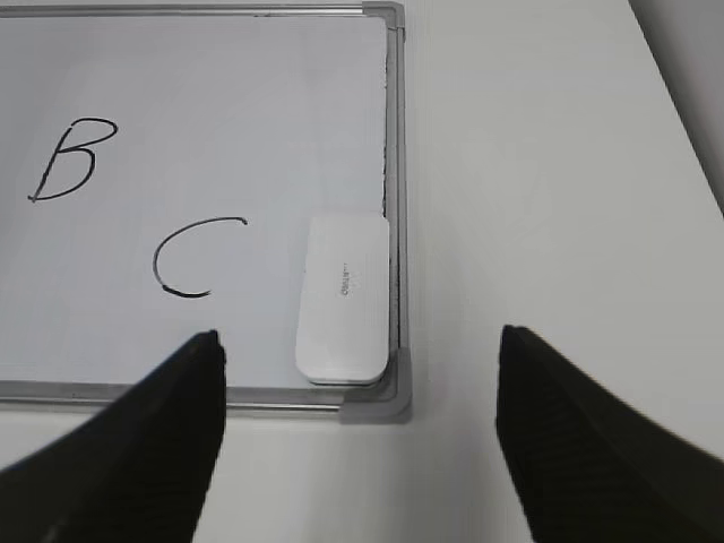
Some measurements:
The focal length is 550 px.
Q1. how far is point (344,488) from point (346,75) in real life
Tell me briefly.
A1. I get 38.7 centimeters.

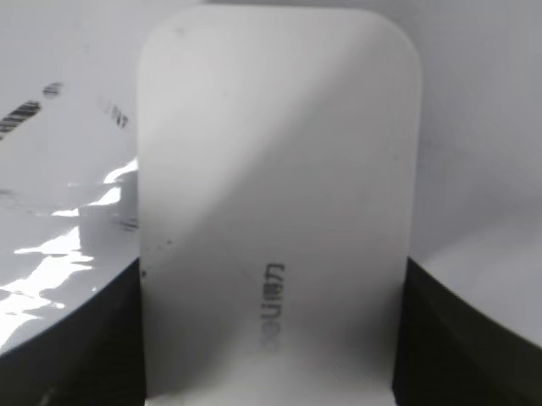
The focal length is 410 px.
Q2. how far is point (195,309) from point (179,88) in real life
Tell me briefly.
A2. I get 4.8 centimeters.

